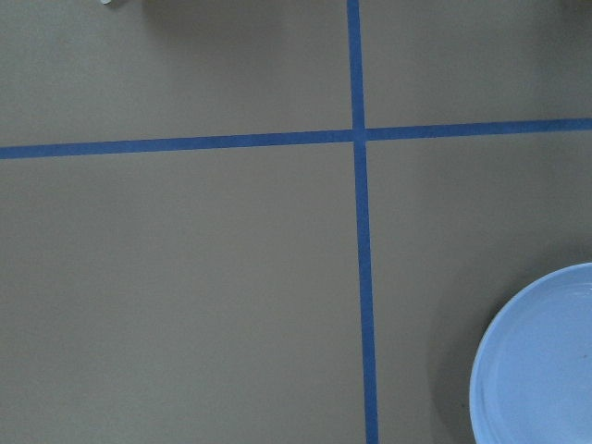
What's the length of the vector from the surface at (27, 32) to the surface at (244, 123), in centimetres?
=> Around 19.8 cm.
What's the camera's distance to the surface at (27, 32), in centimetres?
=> Around 35.6 cm.
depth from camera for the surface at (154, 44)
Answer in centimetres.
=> Around 35.4 cm.
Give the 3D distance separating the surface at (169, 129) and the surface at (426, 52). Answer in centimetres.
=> Around 21.9 cm.
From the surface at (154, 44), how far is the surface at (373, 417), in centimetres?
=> Around 35.1 cm.
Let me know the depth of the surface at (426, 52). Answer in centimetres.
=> Around 35.0 cm.
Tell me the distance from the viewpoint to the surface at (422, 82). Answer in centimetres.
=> Around 34.9 cm.
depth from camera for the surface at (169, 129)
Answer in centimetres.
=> Around 35.2 cm.
